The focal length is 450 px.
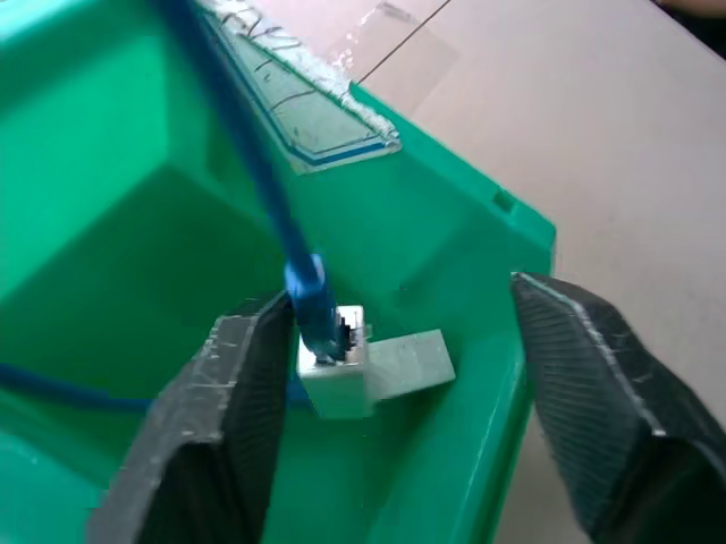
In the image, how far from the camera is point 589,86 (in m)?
0.319

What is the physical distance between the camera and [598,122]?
0.993 feet

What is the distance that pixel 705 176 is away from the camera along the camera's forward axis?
0.315m

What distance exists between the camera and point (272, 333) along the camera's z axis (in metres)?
0.081

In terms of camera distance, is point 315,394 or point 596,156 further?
point 596,156

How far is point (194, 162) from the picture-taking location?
7.17 inches

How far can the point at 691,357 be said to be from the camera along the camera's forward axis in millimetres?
240

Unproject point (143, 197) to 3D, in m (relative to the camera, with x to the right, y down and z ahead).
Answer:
(-0.089, -0.031, 0.178)

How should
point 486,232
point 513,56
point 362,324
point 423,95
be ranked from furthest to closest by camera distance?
point 513,56 → point 423,95 → point 486,232 → point 362,324

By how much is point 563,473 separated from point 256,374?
0.055 metres

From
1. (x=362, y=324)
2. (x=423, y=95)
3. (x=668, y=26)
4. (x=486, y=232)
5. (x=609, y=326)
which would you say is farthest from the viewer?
(x=668, y=26)

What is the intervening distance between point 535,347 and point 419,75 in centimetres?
22.1

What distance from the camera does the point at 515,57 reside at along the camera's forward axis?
0.307 metres

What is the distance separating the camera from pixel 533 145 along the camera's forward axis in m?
0.271

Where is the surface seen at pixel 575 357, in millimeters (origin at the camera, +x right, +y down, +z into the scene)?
(34, 14, 72)

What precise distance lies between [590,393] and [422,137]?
8.8 cm

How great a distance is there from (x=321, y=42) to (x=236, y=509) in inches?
9.73

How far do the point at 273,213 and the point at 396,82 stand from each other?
0.208m

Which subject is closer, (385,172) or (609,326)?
(609,326)

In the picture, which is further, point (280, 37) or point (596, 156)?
point (596, 156)

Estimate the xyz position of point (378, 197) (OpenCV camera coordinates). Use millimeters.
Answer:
(4, -25, 147)

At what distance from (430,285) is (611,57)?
0.304m

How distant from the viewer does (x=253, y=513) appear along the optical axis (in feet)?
0.219
